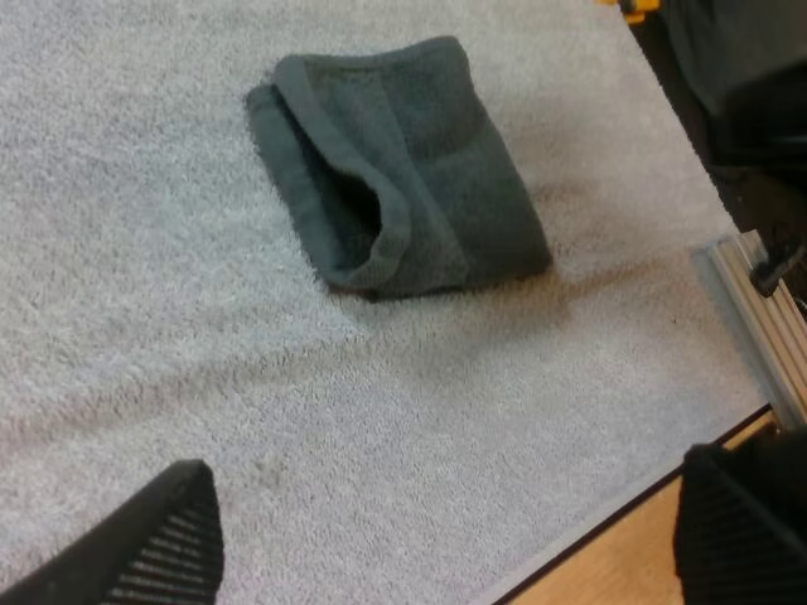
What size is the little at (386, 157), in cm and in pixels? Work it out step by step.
Actual size ≈ 13.8 cm
Opposite edges: (340, 55), (446, 291)
Size in pixels = √((446 − 340)² + (291 − 55)²) = 259 px
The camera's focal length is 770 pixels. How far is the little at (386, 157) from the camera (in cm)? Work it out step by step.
Distance = focal length × actual size ÷ size in pixels = 770 × 13.8 ÷ 259 = 41.0 cm
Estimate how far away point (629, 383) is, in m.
0.487
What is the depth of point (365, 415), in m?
0.364
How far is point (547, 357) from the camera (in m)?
0.453
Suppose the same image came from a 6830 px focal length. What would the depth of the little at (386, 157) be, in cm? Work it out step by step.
Distance = focal length × actual size ÷ size in pixels = 6830 × 13.8 ÷ 259 = 363.9 cm
